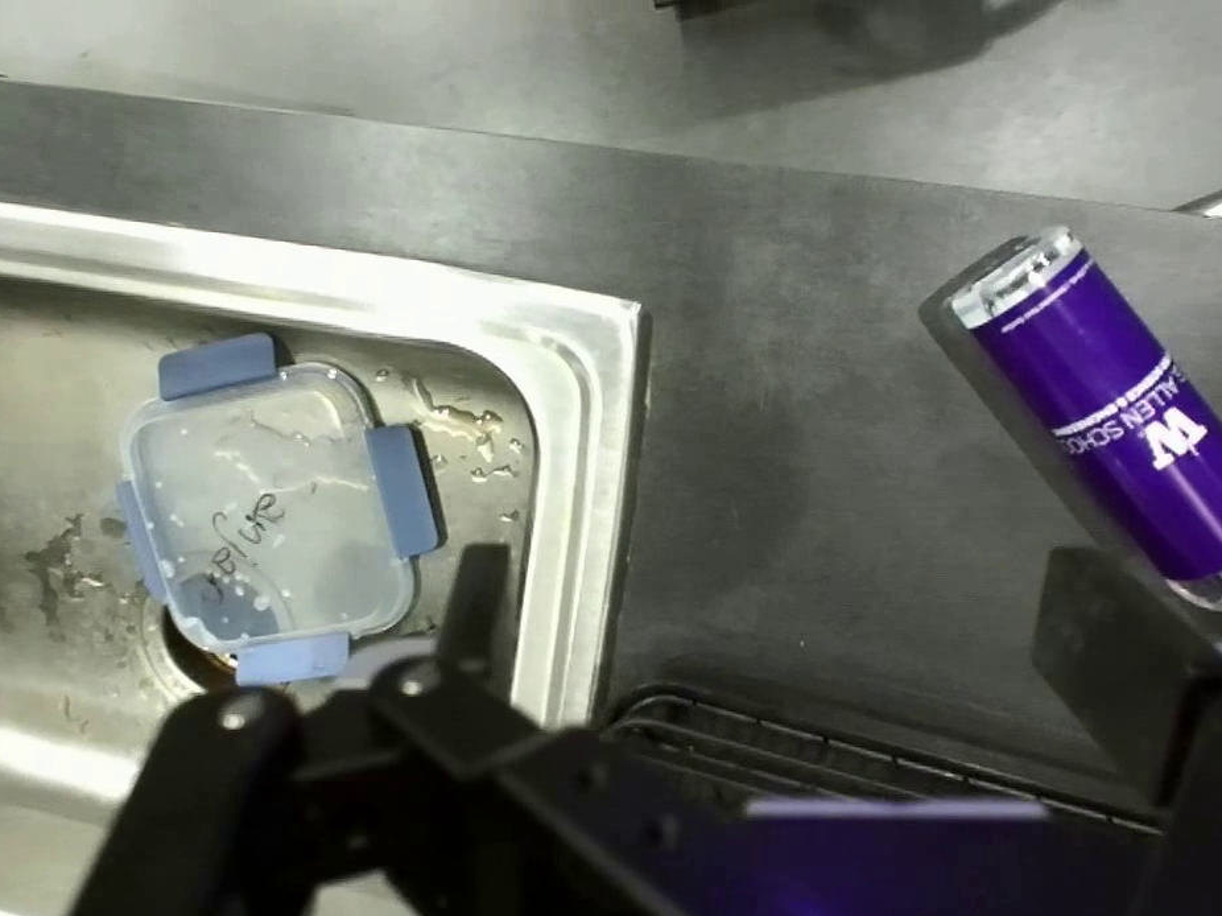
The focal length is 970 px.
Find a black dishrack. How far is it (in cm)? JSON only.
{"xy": [810, 737], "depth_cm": 38.8}
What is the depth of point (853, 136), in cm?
116.2
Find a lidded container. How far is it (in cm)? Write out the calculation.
Position in the image: (269, 502)
Edges: (127, 448), (416, 584)
Span in pixels = sqrt((416 - 127)^2 + (584 - 448)^2) = 319 px
Physical span: about 20.4 cm
Distance from the camera = focal length * physical span / span in pixels = 970 * 20.4 / 319 = 62.0 cm
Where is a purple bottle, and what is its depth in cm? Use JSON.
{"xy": [1134, 416], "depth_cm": 34.0}
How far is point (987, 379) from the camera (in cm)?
39.0
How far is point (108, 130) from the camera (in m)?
0.447
